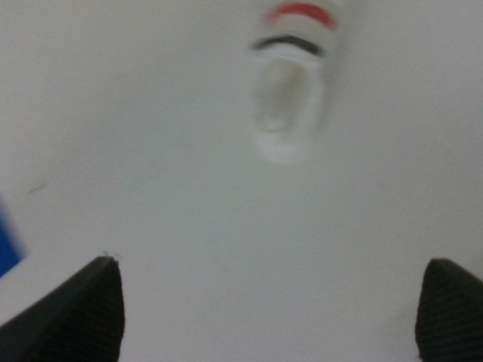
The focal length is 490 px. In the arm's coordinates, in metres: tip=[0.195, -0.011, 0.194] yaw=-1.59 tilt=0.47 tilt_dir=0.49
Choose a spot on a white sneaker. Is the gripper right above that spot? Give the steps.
White sneaker: at (290, 76)
Going straight down, the gripper lands at: (324, 239)
Offset right in the image ≈ -0.015 m
Offset up in the image ≈ 0.093 m
Image right, in the arm's axes = (cos(yaw), sin(yaw)) = (cos(-1.59), sin(-1.59)) = (-0.019, -1.000)
Image up, in the arm's axes = (-sin(yaw), cos(yaw)) = (1.000, -0.019)
Move = offset right · image right + offset up · image up = -0.015 · (-0.019, -1.000) + 0.093 · (1.000, -0.019) = (0.093, 0.013) m
Goal = tip + move = (0.195, -0.011) + (0.093, 0.013) = (0.288, 0.002) m
Length of the move = √(0.093² + 0.013²) = 0.094 m
Lined up (within 0.02 m)? 0.094 ≥ 0.02, so no
